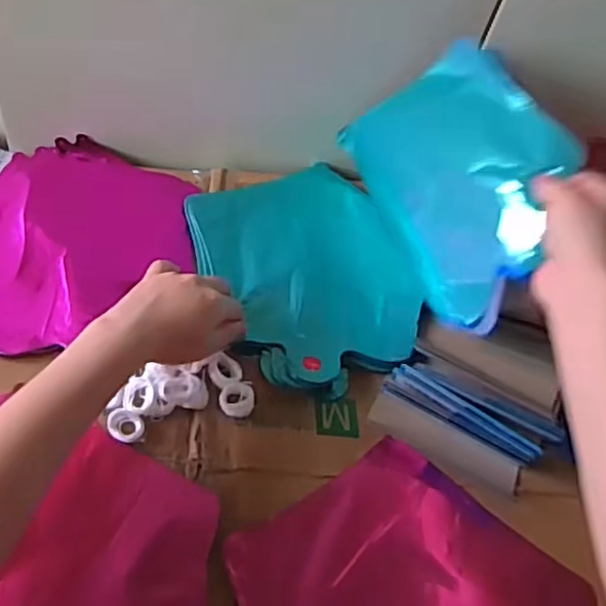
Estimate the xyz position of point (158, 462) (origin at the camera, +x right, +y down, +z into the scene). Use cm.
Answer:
(-11.0, 11.9, 48.3)

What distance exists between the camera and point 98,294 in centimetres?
55.5

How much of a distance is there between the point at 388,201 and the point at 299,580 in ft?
1.159

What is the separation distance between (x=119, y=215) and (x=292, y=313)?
19.8 cm

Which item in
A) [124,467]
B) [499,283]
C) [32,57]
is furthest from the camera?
[32,57]

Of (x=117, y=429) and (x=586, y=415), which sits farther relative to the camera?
(x=117, y=429)

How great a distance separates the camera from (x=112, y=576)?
0.431 m

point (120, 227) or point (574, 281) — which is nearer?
point (574, 281)

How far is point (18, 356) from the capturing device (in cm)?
50.7

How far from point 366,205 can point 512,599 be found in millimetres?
353

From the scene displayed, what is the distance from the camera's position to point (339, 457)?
0.518 metres

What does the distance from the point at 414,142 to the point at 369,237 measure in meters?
0.098

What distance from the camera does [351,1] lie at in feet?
2.124

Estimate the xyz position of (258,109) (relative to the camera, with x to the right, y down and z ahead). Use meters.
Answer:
(-0.049, -0.212, 0.689)

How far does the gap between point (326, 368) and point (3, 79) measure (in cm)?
42.0

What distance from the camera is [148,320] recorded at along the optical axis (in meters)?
0.447

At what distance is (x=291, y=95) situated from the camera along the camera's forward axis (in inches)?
27.08

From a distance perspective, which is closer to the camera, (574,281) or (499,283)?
(574,281)

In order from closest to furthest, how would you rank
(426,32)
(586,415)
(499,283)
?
1. (586,415)
2. (499,283)
3. (426,32)

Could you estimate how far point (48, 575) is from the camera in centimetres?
42.2

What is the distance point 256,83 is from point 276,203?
0.137m

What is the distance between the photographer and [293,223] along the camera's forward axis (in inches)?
25.35

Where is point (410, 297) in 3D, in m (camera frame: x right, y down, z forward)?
(0.093, -0.007, 0.605)
